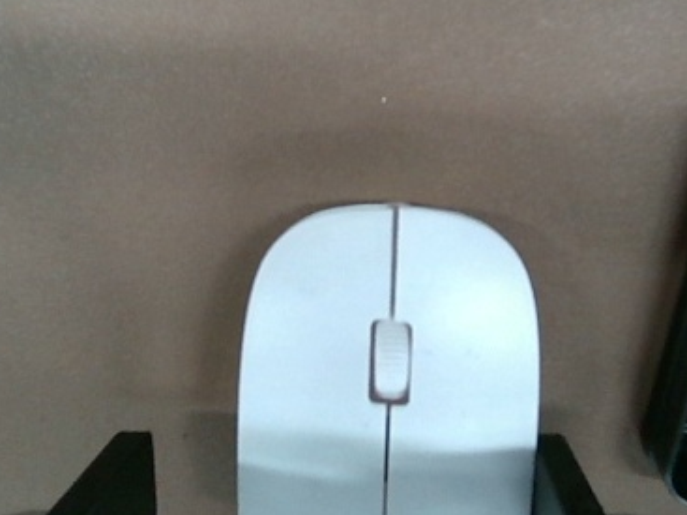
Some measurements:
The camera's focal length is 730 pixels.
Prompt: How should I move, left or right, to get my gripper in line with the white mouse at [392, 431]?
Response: In this image, the white mouse at [392, 431] sits on the gripper's right.

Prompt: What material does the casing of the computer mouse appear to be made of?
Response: The casing appears to be made of smooth plastic.

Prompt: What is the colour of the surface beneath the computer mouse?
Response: The surface is brown.

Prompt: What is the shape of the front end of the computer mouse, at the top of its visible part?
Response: The front end is rounded, with curved corners.

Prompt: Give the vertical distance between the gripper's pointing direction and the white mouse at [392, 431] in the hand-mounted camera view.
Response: Aligning the fingers with the white mouse at [392, 431], as seen in the wrist camera, takes a vertical move of 1.0 in up.

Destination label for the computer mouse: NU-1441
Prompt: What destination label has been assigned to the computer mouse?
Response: The assigned destination label is NU-1441.

